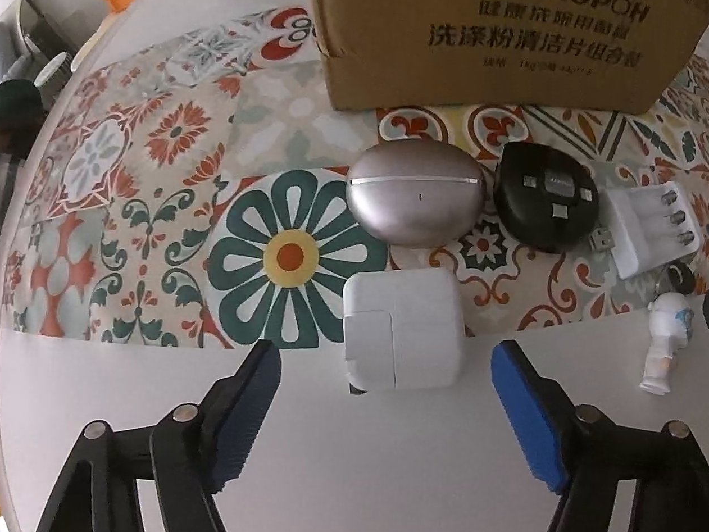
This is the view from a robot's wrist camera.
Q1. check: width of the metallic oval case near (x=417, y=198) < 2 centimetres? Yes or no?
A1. no

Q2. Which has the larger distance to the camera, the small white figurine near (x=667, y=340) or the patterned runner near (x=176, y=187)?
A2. the patterned runner

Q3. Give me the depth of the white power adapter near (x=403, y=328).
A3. approx. 11.8 centimetres

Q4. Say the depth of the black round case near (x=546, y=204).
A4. approx. 13.8 centimetres

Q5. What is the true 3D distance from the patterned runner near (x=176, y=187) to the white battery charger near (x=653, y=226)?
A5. approx. 27.8 centimetres

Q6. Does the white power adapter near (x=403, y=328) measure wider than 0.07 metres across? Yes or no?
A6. no

